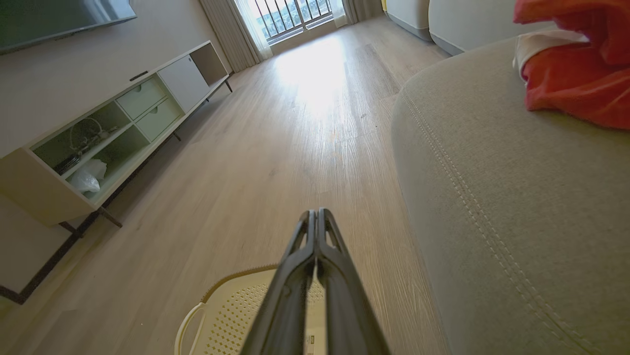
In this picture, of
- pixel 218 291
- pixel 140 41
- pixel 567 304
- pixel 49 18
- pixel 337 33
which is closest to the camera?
pixel 567 304

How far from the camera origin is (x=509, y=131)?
0.235 m

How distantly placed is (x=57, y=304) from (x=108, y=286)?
0.287 m

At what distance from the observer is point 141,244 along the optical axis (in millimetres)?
1021

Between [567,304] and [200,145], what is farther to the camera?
[200,145]

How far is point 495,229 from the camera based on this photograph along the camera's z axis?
193 millimetres

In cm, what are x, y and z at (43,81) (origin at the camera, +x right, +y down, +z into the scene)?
(-150.5, -53.0, 128.1)

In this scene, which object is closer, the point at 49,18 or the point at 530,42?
the point at 530,42

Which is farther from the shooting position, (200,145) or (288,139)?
(200,145)

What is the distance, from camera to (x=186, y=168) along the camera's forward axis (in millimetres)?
1467

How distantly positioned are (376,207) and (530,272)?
0.530 metres

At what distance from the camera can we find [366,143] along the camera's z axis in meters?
0.956

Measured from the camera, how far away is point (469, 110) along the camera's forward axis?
288mm

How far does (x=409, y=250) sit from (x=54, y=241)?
5.642 ft

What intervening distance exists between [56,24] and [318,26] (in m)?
2.607

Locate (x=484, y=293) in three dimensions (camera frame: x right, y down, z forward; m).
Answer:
(0.146, 0.100, 0.205)

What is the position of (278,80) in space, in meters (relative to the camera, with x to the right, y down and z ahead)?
(-0.328, -0.893, 2.252)

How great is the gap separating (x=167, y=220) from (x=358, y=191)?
0.864 metres

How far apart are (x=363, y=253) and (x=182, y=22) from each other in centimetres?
310.4

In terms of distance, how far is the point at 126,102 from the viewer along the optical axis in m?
1.376

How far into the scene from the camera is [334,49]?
2.297m

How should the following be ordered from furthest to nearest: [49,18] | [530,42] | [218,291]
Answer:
[49,18]
[218,291]
[530,42]

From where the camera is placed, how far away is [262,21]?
3198 millimetres
